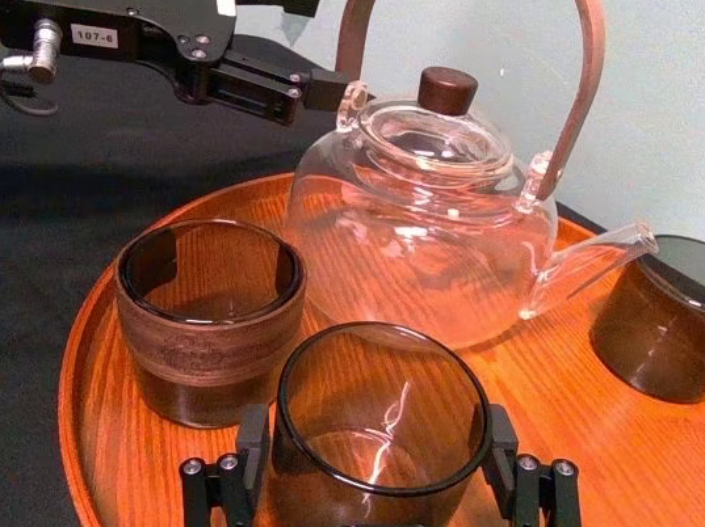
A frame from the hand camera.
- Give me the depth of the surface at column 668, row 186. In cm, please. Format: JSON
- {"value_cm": 37}
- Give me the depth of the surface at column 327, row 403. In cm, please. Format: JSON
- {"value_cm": 19}
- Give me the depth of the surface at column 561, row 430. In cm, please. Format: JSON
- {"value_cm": 23}
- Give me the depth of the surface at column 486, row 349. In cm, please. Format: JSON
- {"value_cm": 27}
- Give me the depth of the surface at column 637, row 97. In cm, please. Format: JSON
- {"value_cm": 38}
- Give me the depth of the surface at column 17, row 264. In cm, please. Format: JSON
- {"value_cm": 28}
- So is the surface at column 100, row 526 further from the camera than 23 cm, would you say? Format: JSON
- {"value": false}
